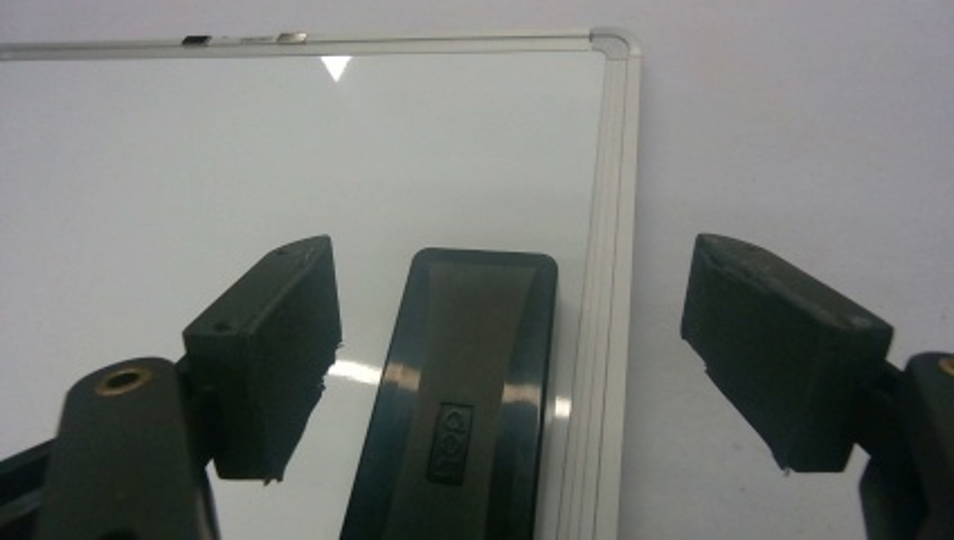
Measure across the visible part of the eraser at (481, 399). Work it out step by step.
Actual size ≈ 4.7 cm
Edge pixels: (379, 390), (543, 406)
Size in the image = sqrt((543 - 379)^2 + (406 - 390)^2) = 165 px
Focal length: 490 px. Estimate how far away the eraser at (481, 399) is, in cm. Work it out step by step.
Distance from the camera = focal length * actual size / size in the image = 490 * 4.7 / 165 = 14.0 cm
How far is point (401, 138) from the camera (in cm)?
23.6
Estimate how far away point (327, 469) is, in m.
0.163
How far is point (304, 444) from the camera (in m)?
0.168
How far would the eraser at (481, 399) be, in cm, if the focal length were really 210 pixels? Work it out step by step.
Distance from the camera = focal length * actual size / size in the image = 210 * 4.7 / 165 = 6.0 cm
